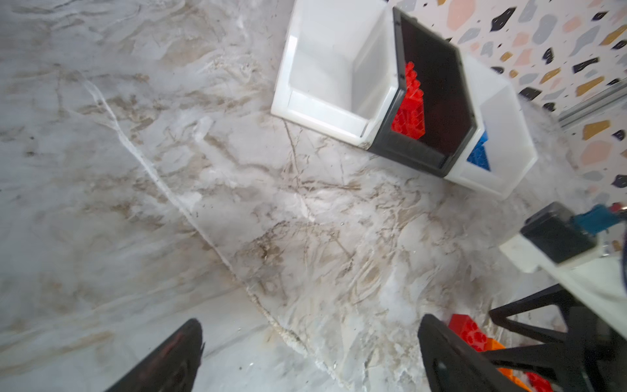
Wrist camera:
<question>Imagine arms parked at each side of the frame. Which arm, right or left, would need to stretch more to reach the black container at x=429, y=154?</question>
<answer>Left</answer>
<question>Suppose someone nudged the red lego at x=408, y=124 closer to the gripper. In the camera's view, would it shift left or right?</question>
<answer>Left</answer>
